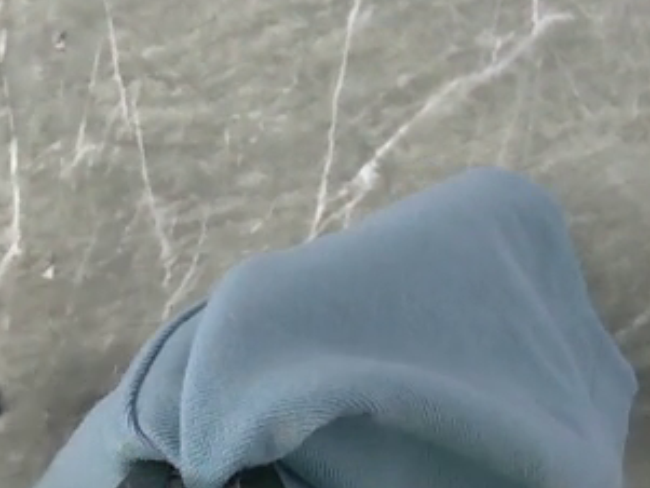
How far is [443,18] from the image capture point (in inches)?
22.06

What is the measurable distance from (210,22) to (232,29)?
2.0 cm

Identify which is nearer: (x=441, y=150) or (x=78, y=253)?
(x=441, y=150)

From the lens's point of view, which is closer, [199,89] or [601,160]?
[601,160]

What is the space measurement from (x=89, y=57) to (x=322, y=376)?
57.1 cm

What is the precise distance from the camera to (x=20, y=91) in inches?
26.12

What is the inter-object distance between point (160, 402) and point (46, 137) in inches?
21.58

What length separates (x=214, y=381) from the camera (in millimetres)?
128

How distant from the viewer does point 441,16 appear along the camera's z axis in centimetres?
56.2

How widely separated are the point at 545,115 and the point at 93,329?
31.1 cm

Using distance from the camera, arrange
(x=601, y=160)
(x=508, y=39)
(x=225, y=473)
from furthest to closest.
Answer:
(x=508, y=39) > (x=601, y=160) > (x=225, y=473)

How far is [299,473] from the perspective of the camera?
0.431ft

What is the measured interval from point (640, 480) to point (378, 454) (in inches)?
12.53

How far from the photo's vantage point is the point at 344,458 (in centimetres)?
13.8

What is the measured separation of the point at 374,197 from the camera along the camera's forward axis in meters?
0.525

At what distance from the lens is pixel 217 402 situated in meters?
0.125

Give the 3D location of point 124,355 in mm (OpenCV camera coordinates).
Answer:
(-131, 72, 539)

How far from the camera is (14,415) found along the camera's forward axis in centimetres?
54.9

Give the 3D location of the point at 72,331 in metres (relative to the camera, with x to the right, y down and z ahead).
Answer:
(-0.171, 0.059, 0.560)

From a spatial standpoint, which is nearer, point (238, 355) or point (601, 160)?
point (238, 355)

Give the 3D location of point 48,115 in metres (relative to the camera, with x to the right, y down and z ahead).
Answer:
(-0.211, -0.098, 0.642)

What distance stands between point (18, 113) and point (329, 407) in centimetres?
58.9

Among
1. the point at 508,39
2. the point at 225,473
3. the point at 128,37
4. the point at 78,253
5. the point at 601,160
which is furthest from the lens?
the point at 128,37
